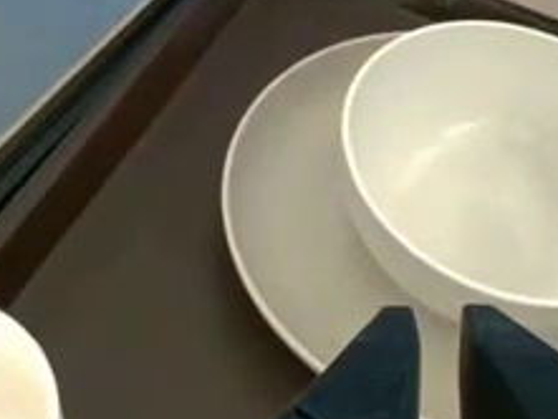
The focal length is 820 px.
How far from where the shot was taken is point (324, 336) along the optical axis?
348mm

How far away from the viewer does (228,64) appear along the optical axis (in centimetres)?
45.7

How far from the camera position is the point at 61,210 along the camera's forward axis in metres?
0.382

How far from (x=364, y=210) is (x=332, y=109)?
0.377 ft

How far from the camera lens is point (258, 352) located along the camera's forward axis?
35.7 centimetres

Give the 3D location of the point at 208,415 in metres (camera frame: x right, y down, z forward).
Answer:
(-0.028, 0.084, 0.338)

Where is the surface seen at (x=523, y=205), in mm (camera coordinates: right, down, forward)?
(119, -2, 388)

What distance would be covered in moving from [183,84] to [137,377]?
0.168 meters

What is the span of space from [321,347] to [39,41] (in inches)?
55.90

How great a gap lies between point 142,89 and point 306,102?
84 millimetres

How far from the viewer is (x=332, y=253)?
38.0 centimetres

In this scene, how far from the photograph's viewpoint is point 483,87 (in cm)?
38.1

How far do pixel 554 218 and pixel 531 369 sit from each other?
32.1cm

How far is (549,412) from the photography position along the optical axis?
7.3cm

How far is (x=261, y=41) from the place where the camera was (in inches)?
18.49

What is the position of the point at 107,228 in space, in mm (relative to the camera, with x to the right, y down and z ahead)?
(-79, 9, 387)

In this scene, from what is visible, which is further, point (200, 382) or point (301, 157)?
point (301, 157)

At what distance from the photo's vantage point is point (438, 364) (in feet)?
1.126

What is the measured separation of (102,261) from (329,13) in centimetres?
21.3
